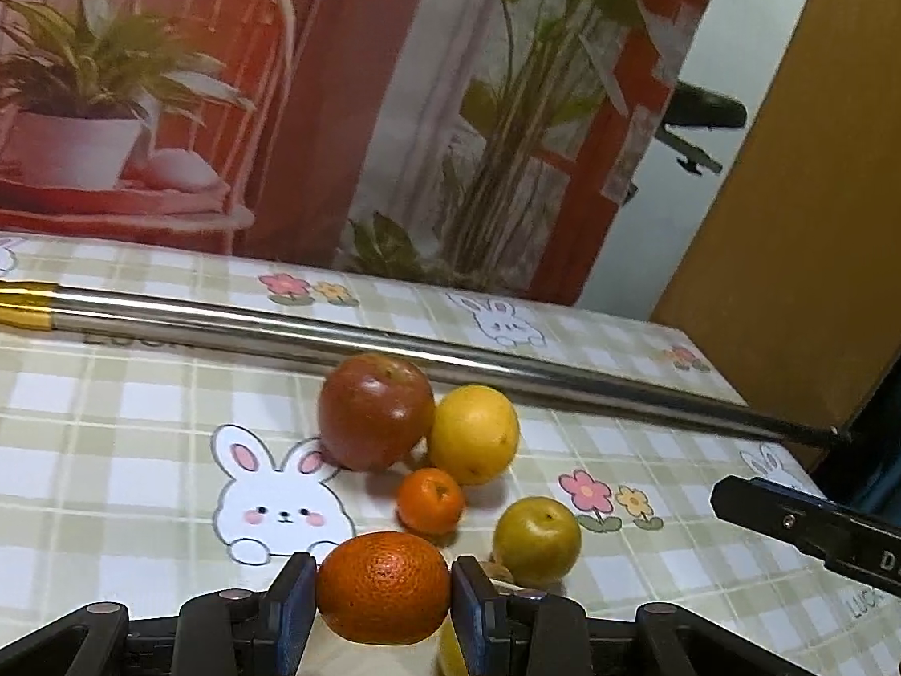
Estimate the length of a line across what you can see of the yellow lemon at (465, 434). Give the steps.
Physical size ≈ 4.8 cm
Opposite edges: (432, 427), (519, 447)
Apparent size = √((519 − 432)² + (447 − 427)²) = 89 px
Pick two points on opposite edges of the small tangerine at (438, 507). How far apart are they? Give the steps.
Physical size ≈ 3.5 cm
Opposite edges: (398, 488), (461, 519)
Apparent size = √((461 − 398)² + (519 − 488)²) = 70 px
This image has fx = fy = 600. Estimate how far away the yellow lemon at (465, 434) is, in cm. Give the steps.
Depth = focal length × physical size ÷ apparent size = 600 × 4.8 ÷ 89 = 32.4 cm
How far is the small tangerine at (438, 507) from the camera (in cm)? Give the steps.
Depth = focal length × physical size ÷ apparent size = 600 × 3.5 ÷ 70 = 30.0 cm
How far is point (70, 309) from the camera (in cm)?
32.3
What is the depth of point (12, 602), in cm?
20.0
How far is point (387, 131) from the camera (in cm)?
60.0
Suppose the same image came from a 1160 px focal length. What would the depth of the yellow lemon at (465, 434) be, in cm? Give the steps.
Depth = focal length × physical size ÷ apparent size = 1160 × 4.8 ÷ 89 = 62.6 cm
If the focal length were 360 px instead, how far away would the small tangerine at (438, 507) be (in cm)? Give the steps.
Depth = focal length × physical size ÷ apparent size = 360 × 3.5 ÷ 70 = 18.0 cm
